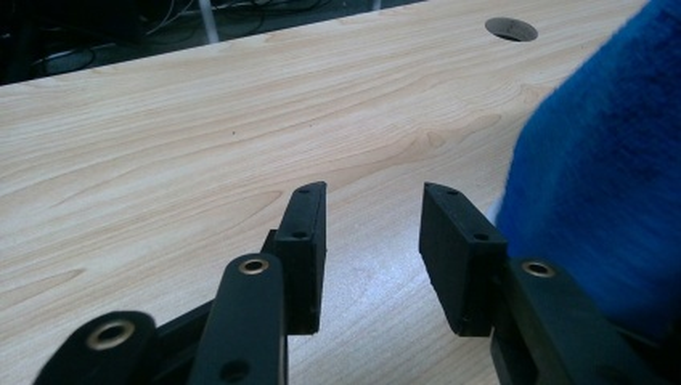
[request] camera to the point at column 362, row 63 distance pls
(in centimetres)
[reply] 28.3
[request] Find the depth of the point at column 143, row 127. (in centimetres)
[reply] 22.3
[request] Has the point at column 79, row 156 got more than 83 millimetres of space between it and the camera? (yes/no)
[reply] yes
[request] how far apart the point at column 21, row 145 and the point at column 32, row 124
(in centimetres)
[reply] 1.9
